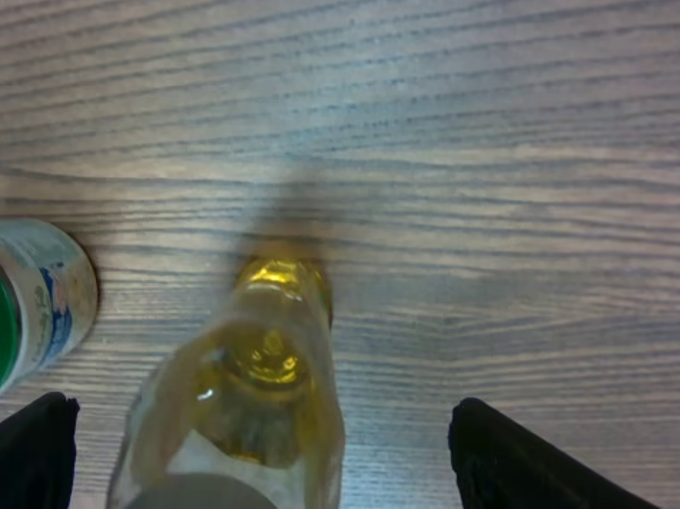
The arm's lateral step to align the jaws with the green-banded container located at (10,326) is 86 mm to the left.
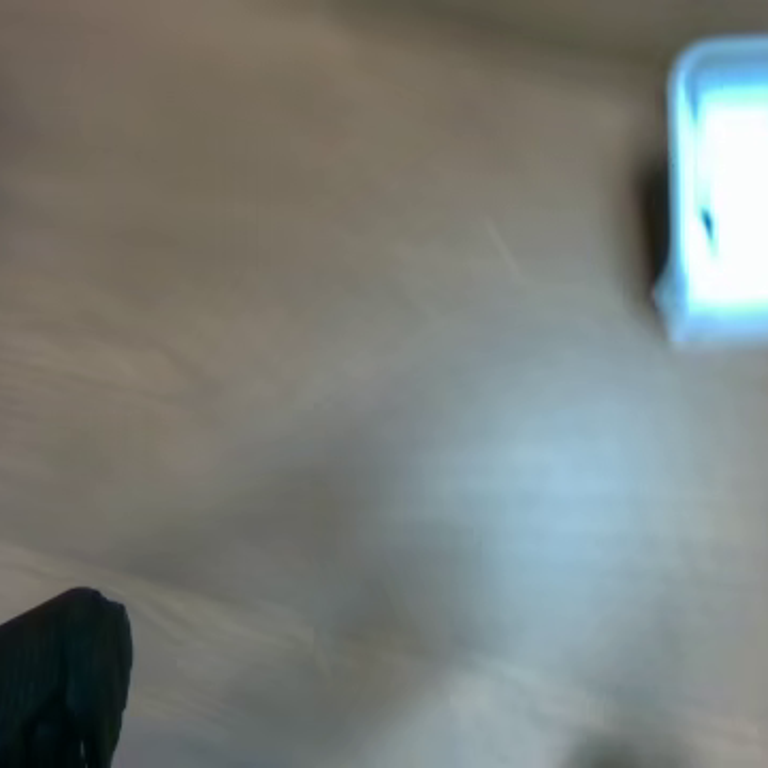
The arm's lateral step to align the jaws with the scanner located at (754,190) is 155 mm to the right.
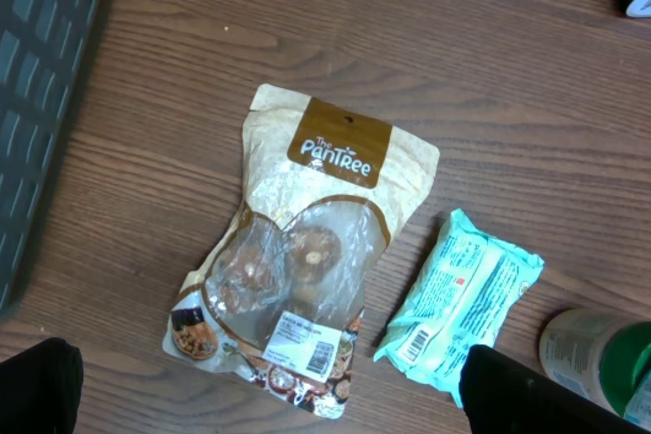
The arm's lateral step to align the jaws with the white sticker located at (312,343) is 32 mm to the right.
